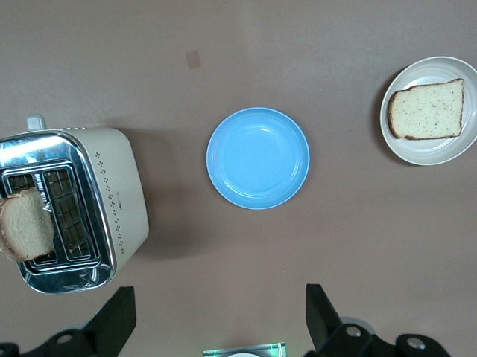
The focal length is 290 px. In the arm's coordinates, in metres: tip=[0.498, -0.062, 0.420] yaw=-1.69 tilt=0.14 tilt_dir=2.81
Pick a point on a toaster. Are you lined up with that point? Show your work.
Toaster: at (75, 204)
Going straight down, the gripper lands at: (241, 165)
Error right in the image: about -0.249 m
Error up in the image: about -0.028 m
Image right, in the arm's axes = (cos(yaw), sin(yaw)) = (cos(-1.69), sin(-1.69)) = (-0.119, -0.993)
Image up, in the arm's axes = (-sin(yaw), cos(yaw)) = (0.993, -0.119)
Move = error right * image right + error up * image up = -0.249 * (-0.119, -0.993) + (-0.028) * (0.993, -0.119) = (0.002, 0.251) m
Goal = tip + move = (0.498, -0.062) + (0.002, 0.251) = (0.500, 0.189) m
Length of the move = sqrt(0.002^2 + 0.251^2) = 0.251 m
Lined up (within 0.02 m)? 0.251 >= 0.02, so no
